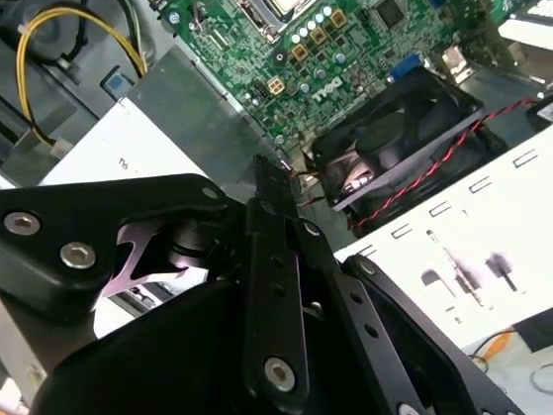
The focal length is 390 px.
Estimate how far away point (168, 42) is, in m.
0.321
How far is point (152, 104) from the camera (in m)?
0.213
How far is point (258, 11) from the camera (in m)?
0.293
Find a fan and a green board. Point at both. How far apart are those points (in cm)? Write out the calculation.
Fan: pixel (389, 143), depth ≈ 23.0 cm
Green board: pixel (345, 70), depth ≈ 31.7 cm
Gap in the image plane ≈ 7.3 cm
Depth gap = 31.7 - 23.0 = 8.7 cm
Distance = √(gap in the image plane² + depth gap²) = √(7.3² + 8.7²) = 11.4 cm
